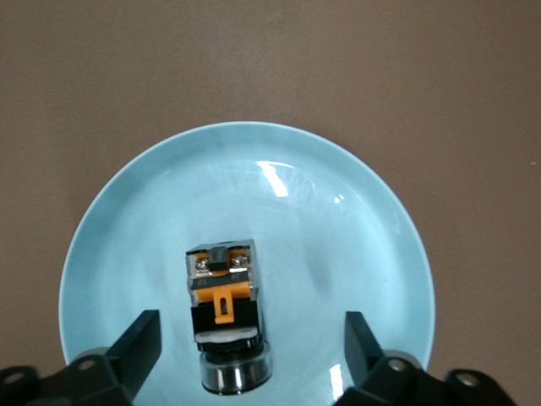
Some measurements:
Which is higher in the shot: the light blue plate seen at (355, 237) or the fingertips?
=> The light blue plate seen at (355, 237) is higher in the shot.
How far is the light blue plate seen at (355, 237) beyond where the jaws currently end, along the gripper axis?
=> Estimated 1.6 cm.
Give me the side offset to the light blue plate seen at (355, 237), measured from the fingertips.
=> From here, 5.5 cm to the right.
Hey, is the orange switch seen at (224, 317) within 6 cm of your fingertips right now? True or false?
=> True.
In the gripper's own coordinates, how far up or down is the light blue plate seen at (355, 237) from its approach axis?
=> It's 4.5 cm up.
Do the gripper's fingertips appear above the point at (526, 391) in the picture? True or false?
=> True.
